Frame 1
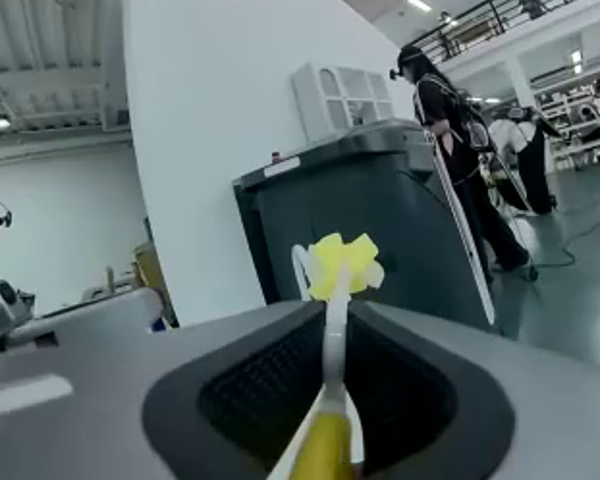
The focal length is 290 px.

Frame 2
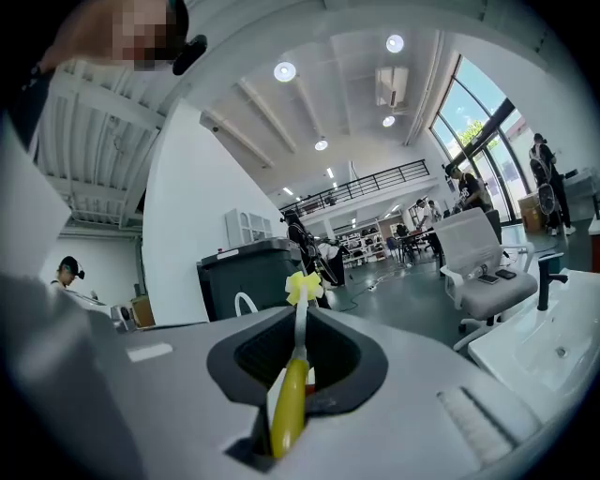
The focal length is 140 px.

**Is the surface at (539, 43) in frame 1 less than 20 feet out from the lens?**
Yes

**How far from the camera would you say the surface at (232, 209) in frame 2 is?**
Roughly 7 feet

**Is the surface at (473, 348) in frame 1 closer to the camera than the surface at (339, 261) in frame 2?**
Yes

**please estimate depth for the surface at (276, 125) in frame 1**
Roughly 6 feet

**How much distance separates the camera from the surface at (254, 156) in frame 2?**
Roughly 18 feet

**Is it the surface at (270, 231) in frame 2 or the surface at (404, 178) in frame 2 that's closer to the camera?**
The surface at (270, 231) in frame 2

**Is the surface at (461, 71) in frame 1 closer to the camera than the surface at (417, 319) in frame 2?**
No

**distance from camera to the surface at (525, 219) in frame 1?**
Roughly 8 feet

